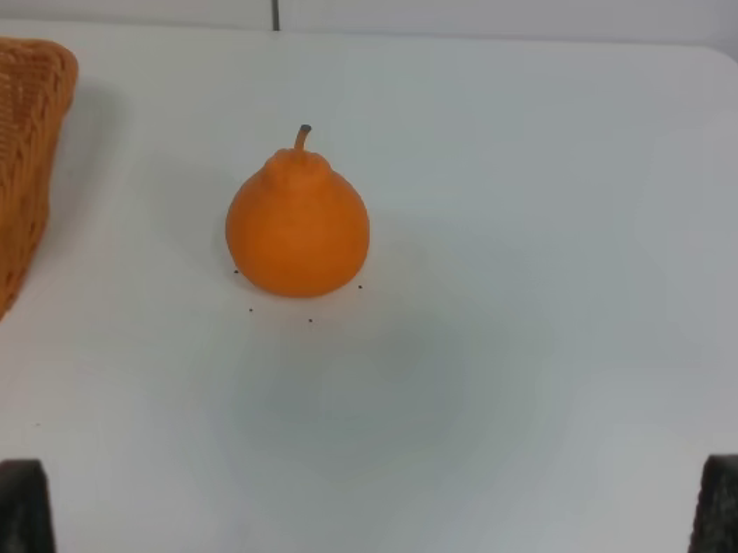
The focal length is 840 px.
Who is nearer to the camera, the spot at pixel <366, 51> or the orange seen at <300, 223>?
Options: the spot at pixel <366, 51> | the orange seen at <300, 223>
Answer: the orange seen at <300, 223>
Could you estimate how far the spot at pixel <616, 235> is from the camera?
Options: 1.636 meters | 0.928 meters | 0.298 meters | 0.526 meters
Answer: 0.526 meters
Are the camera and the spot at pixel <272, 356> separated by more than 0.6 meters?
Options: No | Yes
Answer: No
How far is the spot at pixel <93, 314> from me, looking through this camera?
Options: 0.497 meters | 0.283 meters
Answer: 0.497 meters
